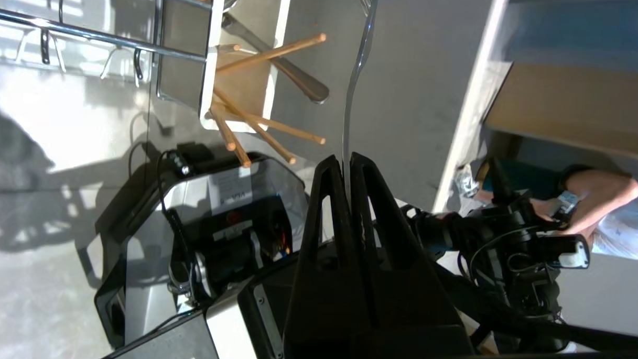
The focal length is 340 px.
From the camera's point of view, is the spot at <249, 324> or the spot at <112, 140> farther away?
The spot at <112, 140>.
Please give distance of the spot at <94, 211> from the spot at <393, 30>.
83.2 centimeters.
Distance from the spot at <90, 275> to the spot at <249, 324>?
59.3 centimeters.
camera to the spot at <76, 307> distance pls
86.0 centimeters.
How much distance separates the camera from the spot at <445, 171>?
26.8 centimeters.
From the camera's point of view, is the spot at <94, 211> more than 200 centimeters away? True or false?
False.
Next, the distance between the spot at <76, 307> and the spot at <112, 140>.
44.9 centimeters.
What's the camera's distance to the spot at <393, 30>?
30.0 centimeters.
